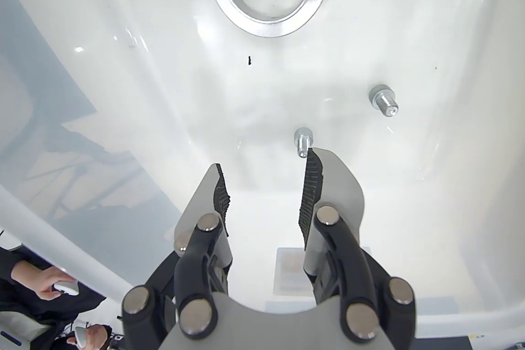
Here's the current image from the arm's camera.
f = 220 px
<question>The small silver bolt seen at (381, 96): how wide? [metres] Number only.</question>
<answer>0.013</answer>
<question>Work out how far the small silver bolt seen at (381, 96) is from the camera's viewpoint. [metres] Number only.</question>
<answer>0.116</answer>
